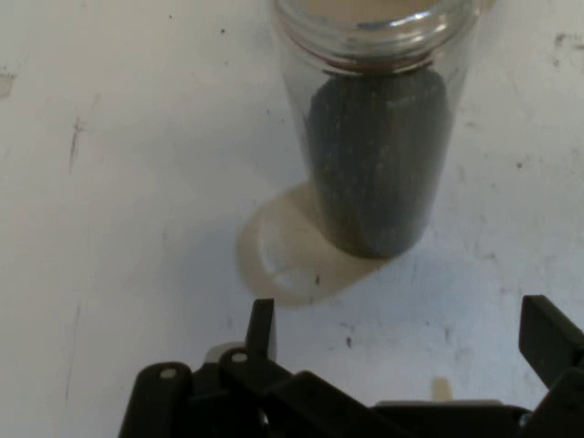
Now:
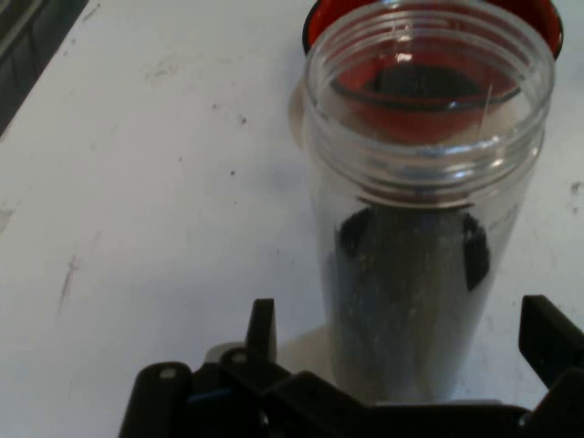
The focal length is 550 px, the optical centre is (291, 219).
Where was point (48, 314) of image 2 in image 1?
[60, 173]
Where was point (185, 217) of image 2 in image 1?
[178, 79]
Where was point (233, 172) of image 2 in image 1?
[223, 31]
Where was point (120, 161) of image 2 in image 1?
[111, 21]
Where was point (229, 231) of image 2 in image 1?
[221, 92]
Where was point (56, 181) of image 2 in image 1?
[51, 44]
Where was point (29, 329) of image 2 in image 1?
[45, 188]
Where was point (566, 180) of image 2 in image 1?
[549, 31]
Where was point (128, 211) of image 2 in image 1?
[123, 73]
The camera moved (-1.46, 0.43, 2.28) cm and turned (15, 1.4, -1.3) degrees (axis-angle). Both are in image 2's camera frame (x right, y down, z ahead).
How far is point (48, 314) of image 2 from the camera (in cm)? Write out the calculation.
Match in image 1: (60, 173)
Lens distortion: small
Without the rotation = (60, 173) rotated by (-15, -1.4, 1.3) degrees = (41, 313)
Shift in x = 41 - 48 = -7 px, too small to triangulate
Estimated depth ≈ 32.4 cm
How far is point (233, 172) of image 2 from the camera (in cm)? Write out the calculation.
Match in image 1: (223, 31)
Lens distortion: small
Without the rotation = (223, 31) rotated by (-15, -1.4, 1.3) degrees = (216, 180)
Shift in x = 216 - 233 = -17 px
Pixels from centre = 216 - 291 = -75 px
Depth = (focal length * move right - pixels from centre * move ahead) / shift = (550 * (-1.46) - (-75) * 2.28) / (-17) = (-803 - (-171)) / (-17) = -632 / (-17) = 37.2 cm
